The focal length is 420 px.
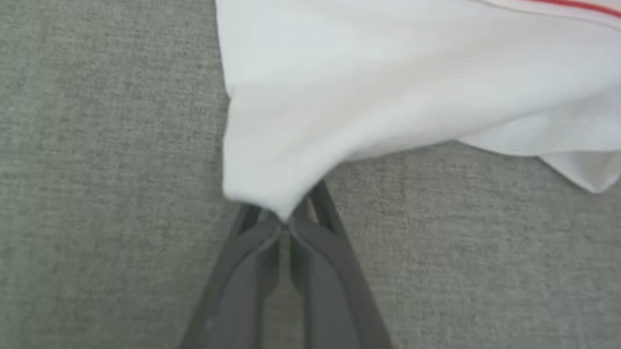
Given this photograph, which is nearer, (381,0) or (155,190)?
(155,190)

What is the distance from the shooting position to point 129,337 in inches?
3.52

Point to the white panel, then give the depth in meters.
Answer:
(401, 79), 0.107 meters

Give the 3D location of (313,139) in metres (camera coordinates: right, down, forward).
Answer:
(0.001, -0.008, 0.097)

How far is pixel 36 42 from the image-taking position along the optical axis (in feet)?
0.325

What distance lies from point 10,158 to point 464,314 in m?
0.110

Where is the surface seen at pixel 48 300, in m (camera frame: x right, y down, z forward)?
(-0.055, 0.026, 0.087)

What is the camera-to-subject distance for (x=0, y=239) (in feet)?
0.288

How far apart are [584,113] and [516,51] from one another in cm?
2.5

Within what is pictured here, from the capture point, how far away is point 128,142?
9.8 centimetres

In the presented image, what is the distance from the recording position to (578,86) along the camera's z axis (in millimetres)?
111

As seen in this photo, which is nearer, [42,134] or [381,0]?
[42,134]

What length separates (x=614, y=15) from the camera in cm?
12.3

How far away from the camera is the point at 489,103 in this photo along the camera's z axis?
0.346 ft

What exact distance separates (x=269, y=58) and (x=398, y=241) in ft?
0.184

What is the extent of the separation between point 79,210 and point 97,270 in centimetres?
1.4

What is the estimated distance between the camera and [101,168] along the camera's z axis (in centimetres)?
9.5
